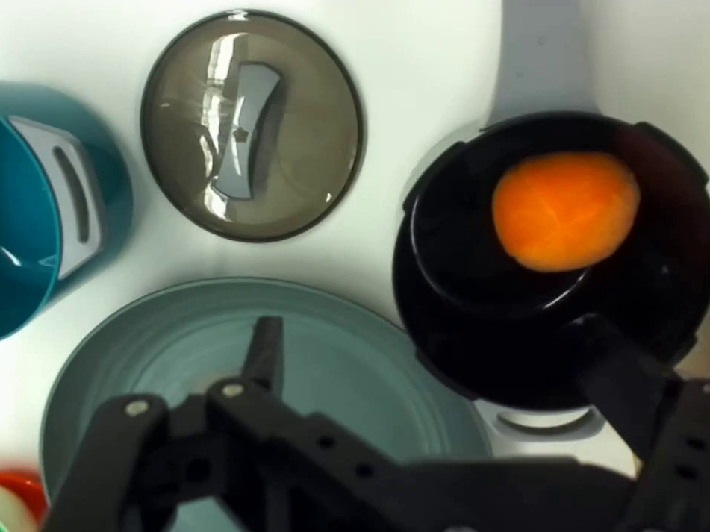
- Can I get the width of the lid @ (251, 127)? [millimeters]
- 112 millimetres
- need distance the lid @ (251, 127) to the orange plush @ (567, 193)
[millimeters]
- 143 millimetres
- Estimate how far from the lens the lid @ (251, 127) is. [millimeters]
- 258 millimetres
